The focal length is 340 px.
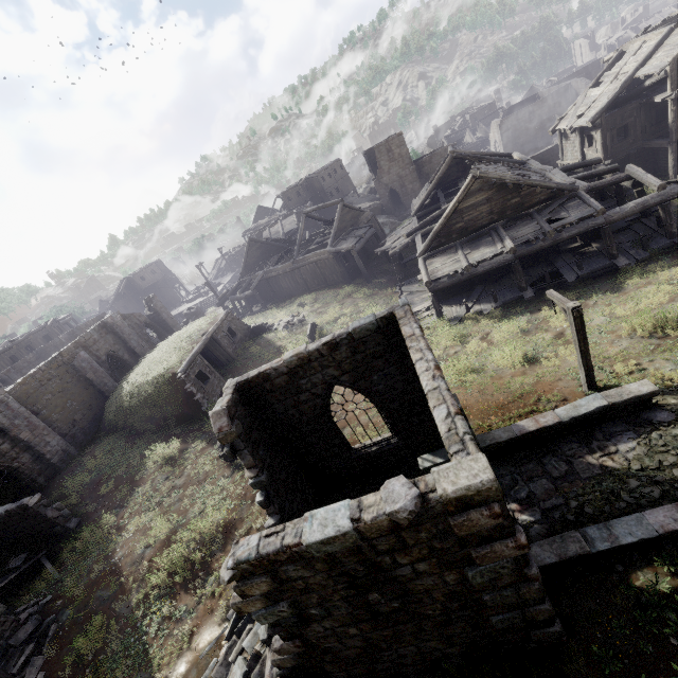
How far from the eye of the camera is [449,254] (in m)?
19.7

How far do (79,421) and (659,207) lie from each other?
33.0m

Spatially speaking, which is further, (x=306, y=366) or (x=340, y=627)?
(x=306, y=366)

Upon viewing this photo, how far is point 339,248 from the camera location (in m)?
29.1

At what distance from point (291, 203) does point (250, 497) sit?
55539 millimetres

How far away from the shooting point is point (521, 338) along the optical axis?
15.5 metres

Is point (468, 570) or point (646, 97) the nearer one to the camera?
point (468, 570)

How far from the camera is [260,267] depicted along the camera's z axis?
36438mm

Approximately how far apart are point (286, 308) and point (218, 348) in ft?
30.9

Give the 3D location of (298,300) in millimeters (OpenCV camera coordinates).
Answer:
(-3837, -3638, 31891)

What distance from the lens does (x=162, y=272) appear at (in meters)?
68.2

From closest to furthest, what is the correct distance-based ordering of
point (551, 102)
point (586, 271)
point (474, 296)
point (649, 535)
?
point (649, 535)
point (586, 271)
point (474, 296)
point (551, 102)

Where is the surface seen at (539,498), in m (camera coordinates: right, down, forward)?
(5.15, 4.09, 8.70)

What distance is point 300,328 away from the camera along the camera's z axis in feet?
83.7

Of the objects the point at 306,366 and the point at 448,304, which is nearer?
the point at 306,366

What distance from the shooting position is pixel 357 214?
33781 millimetres

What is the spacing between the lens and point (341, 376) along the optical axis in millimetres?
10125

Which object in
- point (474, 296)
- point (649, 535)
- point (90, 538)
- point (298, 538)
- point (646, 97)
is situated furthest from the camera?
point (646, 97)

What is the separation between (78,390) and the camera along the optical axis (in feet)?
70.3

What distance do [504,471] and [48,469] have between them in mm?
22278

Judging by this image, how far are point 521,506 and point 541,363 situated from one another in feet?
22.0

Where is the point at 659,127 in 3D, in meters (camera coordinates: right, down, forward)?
(22.10, -14.57, 23.38)

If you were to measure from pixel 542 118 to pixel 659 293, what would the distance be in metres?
51.1
